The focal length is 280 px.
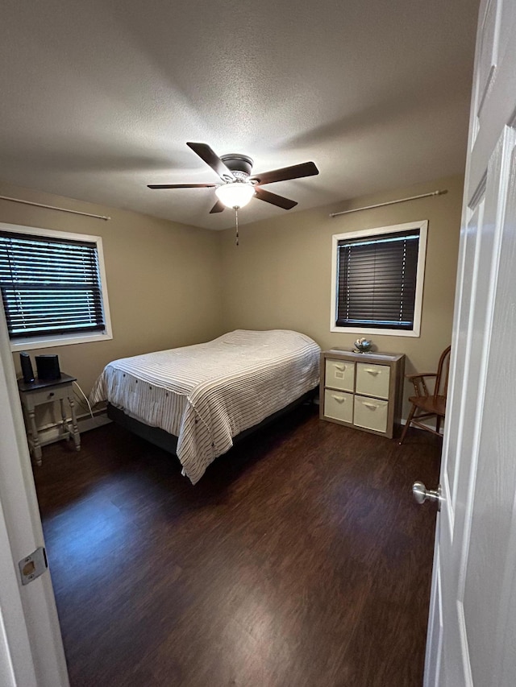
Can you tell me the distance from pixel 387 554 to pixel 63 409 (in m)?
3.00

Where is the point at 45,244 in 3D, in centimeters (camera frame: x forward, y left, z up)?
(273, 208, 97)

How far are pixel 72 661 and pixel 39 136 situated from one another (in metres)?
2.74

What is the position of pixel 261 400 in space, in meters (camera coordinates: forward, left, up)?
(2.44, -0.03, -0.50)

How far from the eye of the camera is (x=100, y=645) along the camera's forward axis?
1.16 m

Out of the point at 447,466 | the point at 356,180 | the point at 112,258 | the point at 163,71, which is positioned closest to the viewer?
the point at 447,466

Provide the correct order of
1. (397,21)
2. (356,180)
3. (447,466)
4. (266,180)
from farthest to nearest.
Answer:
(356,180) > (266,180) > (397,21) > (447,466)

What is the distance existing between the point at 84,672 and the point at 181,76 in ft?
8.55

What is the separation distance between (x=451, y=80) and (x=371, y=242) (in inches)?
65.4

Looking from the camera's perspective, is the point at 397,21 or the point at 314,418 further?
the point at 314,418

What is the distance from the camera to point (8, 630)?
476mm

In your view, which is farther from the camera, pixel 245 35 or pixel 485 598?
pixel 245 35

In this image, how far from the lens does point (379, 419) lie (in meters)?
2.77

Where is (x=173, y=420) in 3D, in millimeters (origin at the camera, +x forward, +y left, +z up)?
(2057, 623, -572)

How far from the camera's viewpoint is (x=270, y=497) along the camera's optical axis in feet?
6.45

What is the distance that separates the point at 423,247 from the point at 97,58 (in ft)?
9.02

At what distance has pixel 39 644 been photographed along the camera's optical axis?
547mm

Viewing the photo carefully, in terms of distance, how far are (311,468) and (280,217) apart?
9.65 feet

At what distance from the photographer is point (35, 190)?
8.46 feet

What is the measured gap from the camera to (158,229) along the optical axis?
3484mm

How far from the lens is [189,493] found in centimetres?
204

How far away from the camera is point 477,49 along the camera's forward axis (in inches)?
27.2

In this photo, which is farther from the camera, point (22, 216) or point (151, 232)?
point (151, 232)
